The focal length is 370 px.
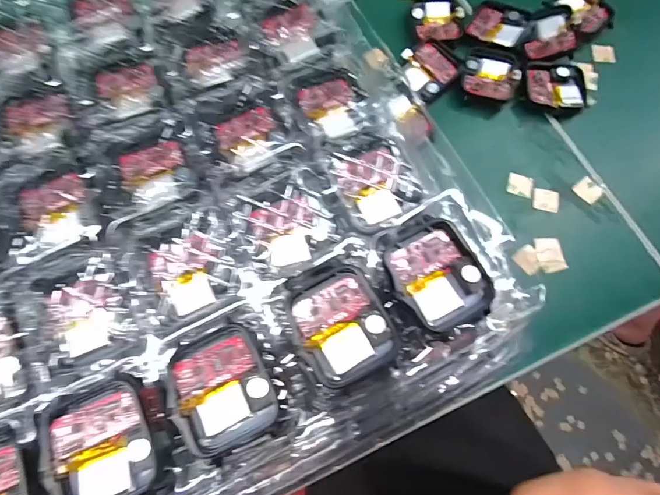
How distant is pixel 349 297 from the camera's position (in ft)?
0.516

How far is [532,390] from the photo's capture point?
93.7 centimetres

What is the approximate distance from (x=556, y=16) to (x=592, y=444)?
3.299ft

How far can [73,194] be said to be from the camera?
0.176 metres

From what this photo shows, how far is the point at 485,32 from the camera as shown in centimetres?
28.8

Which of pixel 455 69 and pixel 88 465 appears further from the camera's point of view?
pixel 455 69

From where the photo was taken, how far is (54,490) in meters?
0.132

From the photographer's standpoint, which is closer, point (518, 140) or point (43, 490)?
point (43, 490)

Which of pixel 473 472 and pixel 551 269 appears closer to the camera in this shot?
pixel 551 269

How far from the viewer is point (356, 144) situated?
0.185 m

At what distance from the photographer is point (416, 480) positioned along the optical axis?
319 millimetres

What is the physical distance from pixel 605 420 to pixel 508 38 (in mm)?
1019

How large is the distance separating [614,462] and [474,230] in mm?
1075

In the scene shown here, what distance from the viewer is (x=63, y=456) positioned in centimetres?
13.7

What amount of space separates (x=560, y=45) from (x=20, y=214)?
1.171 feet

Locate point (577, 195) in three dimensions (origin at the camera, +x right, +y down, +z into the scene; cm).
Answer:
(16.3, -3.4, 25.5)

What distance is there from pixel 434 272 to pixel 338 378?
6.0 cm

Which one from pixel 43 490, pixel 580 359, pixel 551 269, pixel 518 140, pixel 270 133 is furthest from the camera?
pixel 580 359

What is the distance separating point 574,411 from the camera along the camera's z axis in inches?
36.80

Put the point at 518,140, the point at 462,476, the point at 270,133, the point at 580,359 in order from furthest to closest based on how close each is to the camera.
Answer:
1. the point at 580,359
2. the point at 462,476
3. the point at 518,140
4. the point at 270,133

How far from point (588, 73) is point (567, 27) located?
0.119 ft

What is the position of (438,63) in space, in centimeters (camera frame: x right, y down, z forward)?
(7.8, -13.3, 27.3)

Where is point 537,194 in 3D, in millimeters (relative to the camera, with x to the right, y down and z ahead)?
(138, -35, 255)
